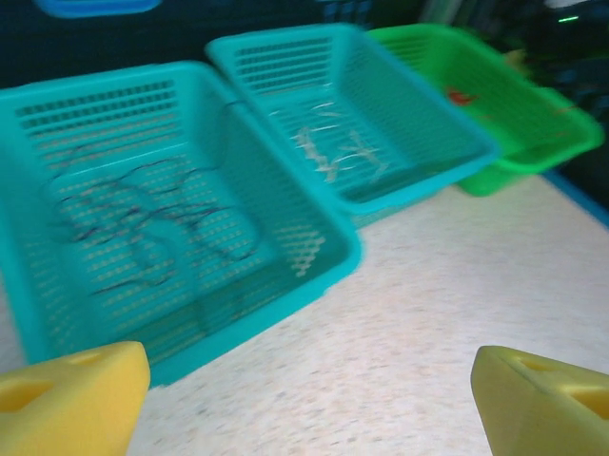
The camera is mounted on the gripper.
Looking at the image, how far left or right of the fingertips is the teal basket at column 162, row 227? Left: 171 millimeters.
how much further does the gripper need to advance to be level with the teal basket at column 162, row 227 309 millimeters.
